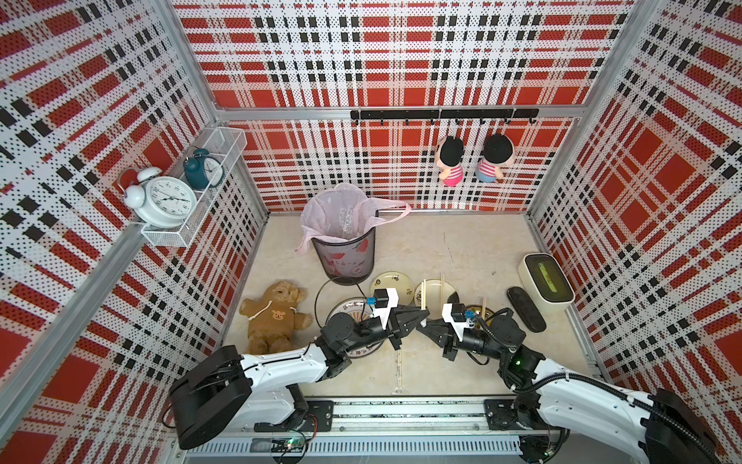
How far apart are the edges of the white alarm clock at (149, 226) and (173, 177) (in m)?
0.123
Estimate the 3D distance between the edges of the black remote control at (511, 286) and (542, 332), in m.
0.164
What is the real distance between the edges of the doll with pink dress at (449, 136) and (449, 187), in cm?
17.6
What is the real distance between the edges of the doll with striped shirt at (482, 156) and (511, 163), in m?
0.100
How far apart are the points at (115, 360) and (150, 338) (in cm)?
9.0
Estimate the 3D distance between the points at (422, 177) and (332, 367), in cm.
81.9
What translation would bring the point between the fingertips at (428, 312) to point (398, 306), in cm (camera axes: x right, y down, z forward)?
-6.9, -1.3, -0.4
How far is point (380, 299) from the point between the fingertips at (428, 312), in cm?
14.3
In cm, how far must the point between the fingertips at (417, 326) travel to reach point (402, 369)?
20.8
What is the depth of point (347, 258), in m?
0.876
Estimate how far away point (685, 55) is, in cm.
63.3
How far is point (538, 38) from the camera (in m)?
0.775
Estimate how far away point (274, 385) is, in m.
0.501
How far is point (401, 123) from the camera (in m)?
0.973
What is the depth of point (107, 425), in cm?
57.2
